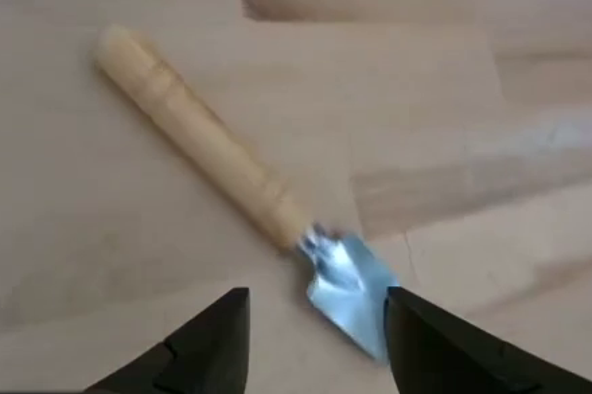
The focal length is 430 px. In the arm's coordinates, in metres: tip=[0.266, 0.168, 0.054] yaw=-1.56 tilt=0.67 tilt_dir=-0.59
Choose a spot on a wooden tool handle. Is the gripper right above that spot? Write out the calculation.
Wooden tool handle: pixel (131, 61)
Going straight down, the gripper lands at: (243, 304)
Error right in the picture ≈ -0.045 m
Error up in the picture ≈ 0.079 m
Picture right, in the arm's axes = (cos(yaw), sin(yaw)) = (cos(-1.56), sin(-1.56)) = (0.011, -1.000)
Picture up, in the arm's axes = (-sin(yaw), cos(yaw)) = (1.000, 0.011)
Move = error right × picture right + error up × picture up = -0.045 × (0.011, -1.000) + 0.079 × (1.000, 0.011) = (0.079, 0.046) m
Goal = tip + move = (0.266, 0.168) + (0.079, 0.046) = (0.345, 0.214) m
Distance to move = √(0.079² + 0.046²) = 0.091 m
Lined up (within 0.02 m)? 0.091 ≥ 0.02, so no
